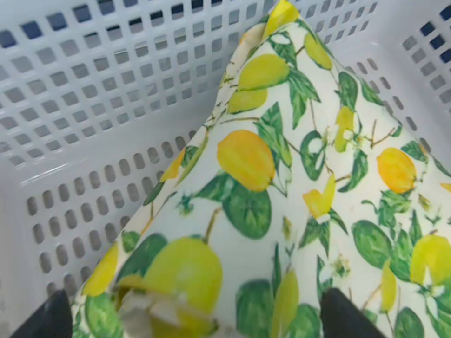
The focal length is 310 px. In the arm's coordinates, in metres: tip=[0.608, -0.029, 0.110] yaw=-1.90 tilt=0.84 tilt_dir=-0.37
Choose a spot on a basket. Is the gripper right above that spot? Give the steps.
Basket: at (195, 1)
Where the gripper would land: (193, 305)
Gap right in the image ≈ 0.003 m
Gap up in the image ≈ 0.122 m
Image right, in the arm's axes = (cos(yaw), sin(yaw)) = (cos(-1.90), sin(-1.90)) = (-0.323, -0.946)
Image up, in the arm's axes = (-sin(yaw), cos(yaw)) = (0.946, -0.323)
Move = gap right × image right + gap up × image up = 0.003 × (-0.323, -0.946) + 0.122 × (0.946, -0.323) = (0.114, -0.042) m
Target = tip + move = (0.608, -0.029) + (0.114, -0.042) = (0.722, -0.071) m
Length of the move = √(0.114² + (-0.042)²) = 0.121 m
Lined up (within 0.02 m)? 0.121 ≥ 0.02, so no
